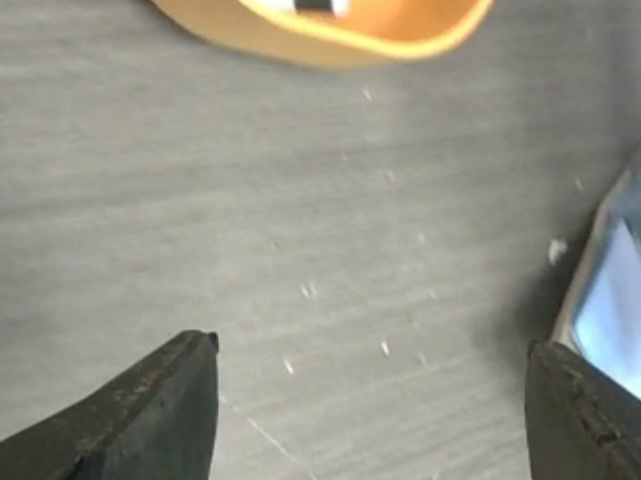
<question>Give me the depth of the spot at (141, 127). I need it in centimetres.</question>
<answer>22.8 centimetres</answer>
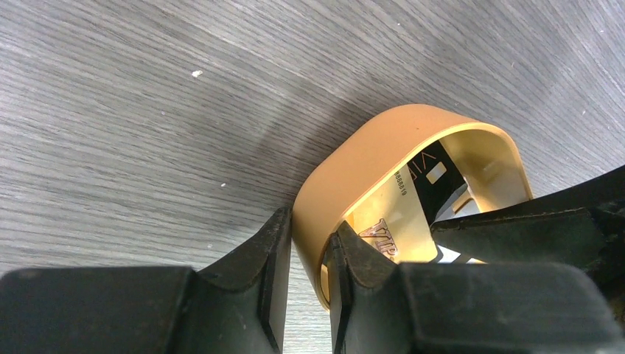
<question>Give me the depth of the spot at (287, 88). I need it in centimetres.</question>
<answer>12.9 centimetres</answer>
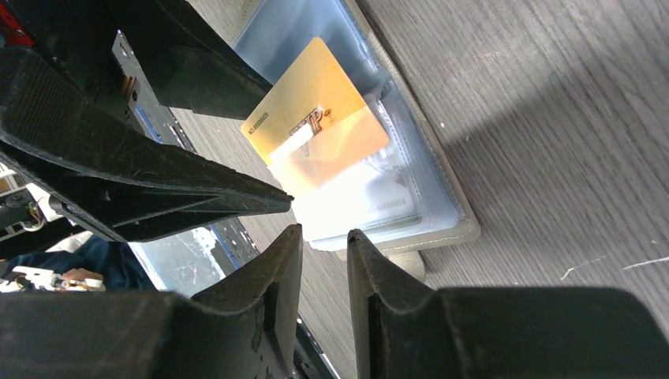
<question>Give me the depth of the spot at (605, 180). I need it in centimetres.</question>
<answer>11.3 centimetres</answer>
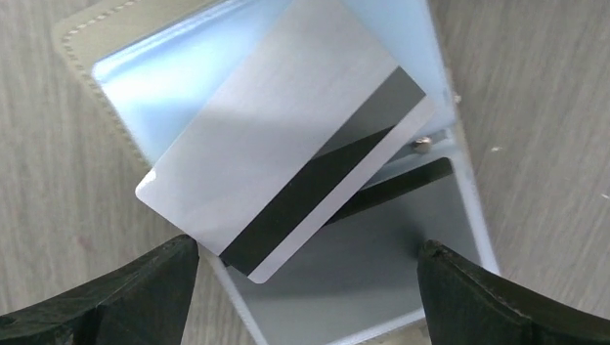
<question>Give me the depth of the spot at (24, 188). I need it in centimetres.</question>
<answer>14.4 centimetres</answer>
